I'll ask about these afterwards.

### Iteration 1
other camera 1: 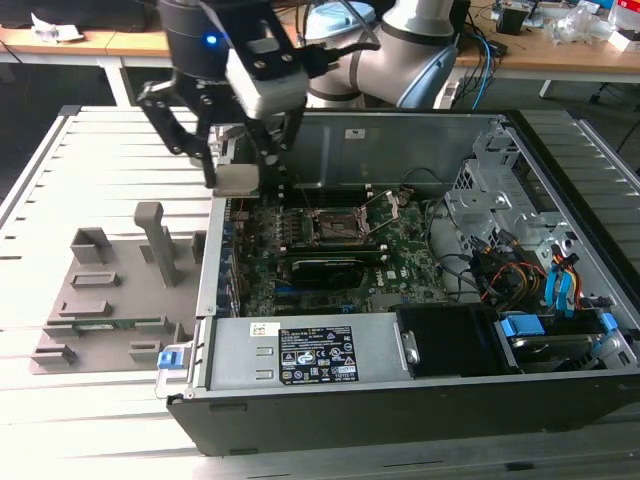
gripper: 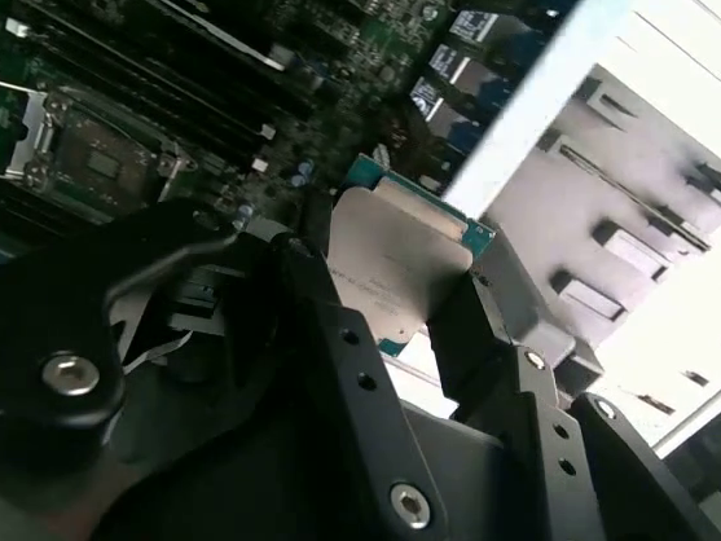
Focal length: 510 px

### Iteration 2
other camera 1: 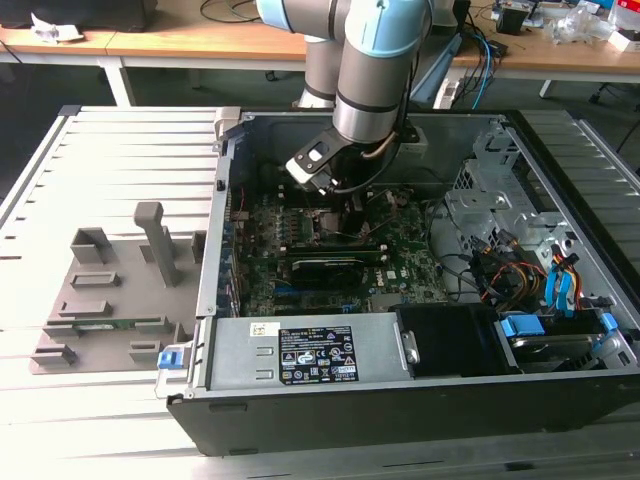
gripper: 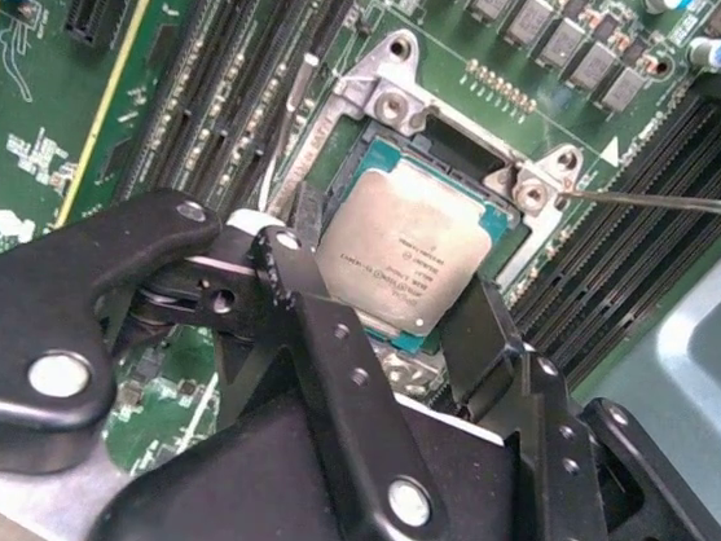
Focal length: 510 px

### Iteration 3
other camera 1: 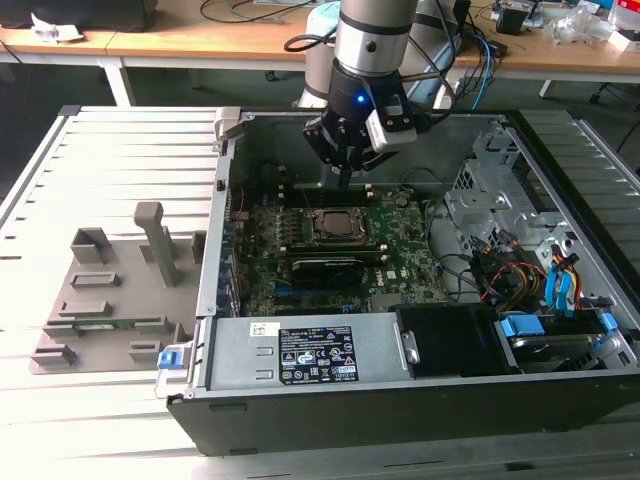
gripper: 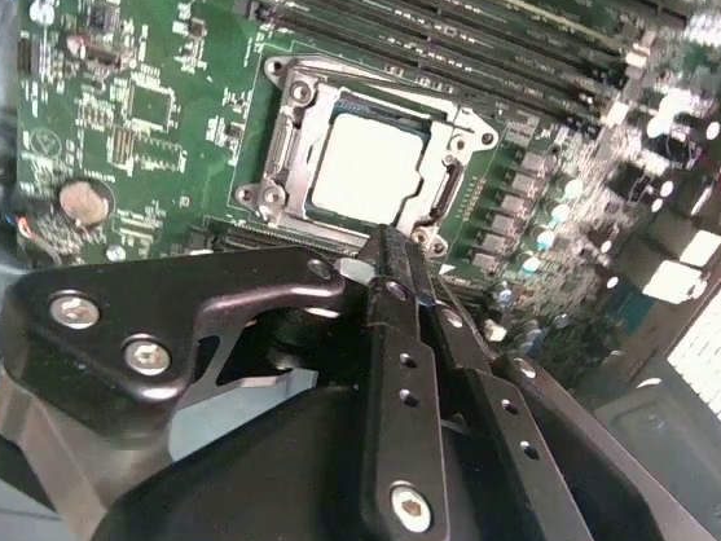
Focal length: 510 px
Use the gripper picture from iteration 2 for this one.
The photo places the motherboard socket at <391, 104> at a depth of 13.3 centimeters.
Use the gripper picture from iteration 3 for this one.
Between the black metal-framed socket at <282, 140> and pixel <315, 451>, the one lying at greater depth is the black metal-framed socket at <282, 140>.
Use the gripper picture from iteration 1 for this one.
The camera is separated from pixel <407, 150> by 24.0 centimeters.
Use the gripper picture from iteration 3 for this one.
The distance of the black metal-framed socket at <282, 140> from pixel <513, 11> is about 10.5 centimeters.
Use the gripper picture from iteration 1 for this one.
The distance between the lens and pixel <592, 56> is 16.5 centimeters.
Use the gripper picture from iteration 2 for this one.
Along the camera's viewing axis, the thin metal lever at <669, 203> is 11.2 centimeters out.
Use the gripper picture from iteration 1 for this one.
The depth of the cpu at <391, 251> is 14.2 centimeters.
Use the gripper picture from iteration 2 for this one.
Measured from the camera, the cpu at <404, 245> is 14.8 centimeters away.
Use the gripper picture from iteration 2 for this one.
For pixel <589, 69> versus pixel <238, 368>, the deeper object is pixel <589, 69>.
